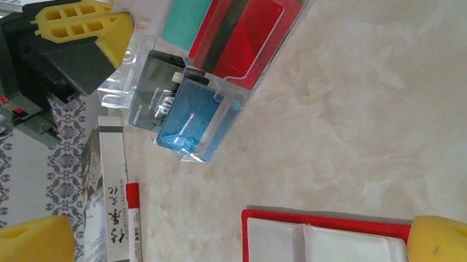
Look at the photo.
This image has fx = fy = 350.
> Hey, is the blue card at (193, 124) more than 20 inches away from the gripper's fingertips if you measure in a straight line? True or false?
False
> Which side of the image should the grey card at (155, 90) move toward to become horizontally centred?
right
> Moving 3 inches along the pointing direction, do the gripper's fingertips overshoot the grey card at (155, 90)? True or false?
False
